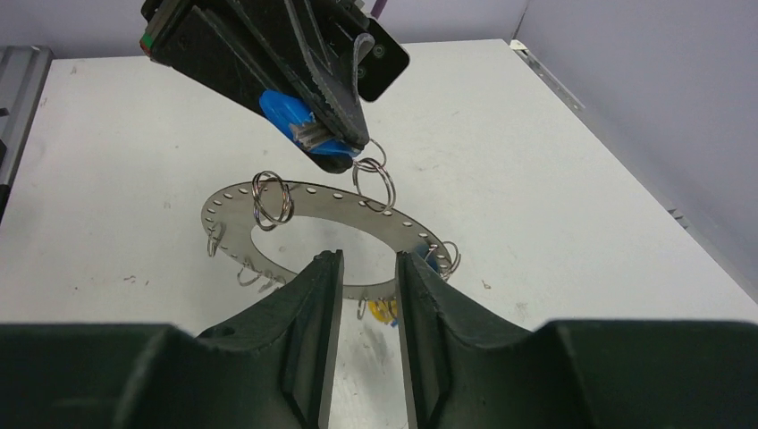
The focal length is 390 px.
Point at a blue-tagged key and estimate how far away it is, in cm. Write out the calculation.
Position in the image: (288, 113)
Endpoints: (264, 92), (336, 156)
Apparent span = √((336 - 264)² + (156 - 92)²) = 96 px
Actual span ≈ 2.7 cm
Depth = focal length · actual span / apparent span = 390 · 2.7 / 96 = 11.0 cm
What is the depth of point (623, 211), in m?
0.47
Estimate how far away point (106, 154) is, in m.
0.41
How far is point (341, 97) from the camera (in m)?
0.13
